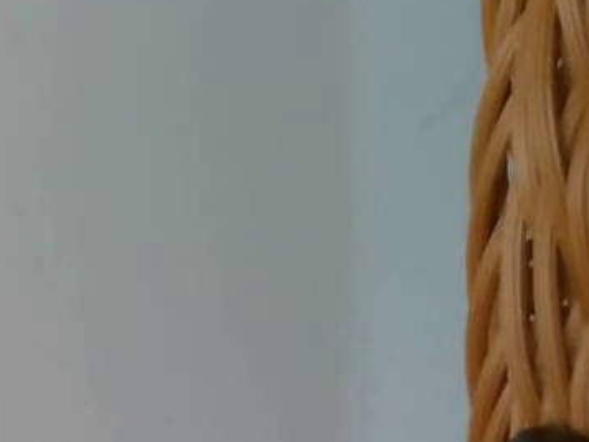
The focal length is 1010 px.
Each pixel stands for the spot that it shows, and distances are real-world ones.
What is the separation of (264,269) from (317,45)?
77 mm

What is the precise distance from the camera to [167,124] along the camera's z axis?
0.32m

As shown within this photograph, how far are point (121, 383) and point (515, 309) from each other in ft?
0.71

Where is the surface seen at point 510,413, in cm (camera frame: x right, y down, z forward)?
(2.6, 2.3, 12.4)

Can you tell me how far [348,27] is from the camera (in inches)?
13.17

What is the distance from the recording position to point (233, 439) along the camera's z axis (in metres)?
0.33

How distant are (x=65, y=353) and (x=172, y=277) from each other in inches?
1.62

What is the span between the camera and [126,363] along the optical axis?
0.32 meters

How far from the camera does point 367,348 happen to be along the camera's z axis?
331mm

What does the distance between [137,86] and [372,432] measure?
135mm

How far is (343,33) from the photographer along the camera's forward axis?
1.099 ft

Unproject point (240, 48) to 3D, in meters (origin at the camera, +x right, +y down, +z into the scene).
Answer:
(-0.018, -0.057, 0.334)

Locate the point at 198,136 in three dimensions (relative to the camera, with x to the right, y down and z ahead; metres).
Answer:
(-0.031, -0.028, 0.329)

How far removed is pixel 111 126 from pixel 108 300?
0.06m

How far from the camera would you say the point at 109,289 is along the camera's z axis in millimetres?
315

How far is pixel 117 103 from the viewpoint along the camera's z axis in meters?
0.32

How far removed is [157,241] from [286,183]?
0.05m

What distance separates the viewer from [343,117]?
339 millimetres
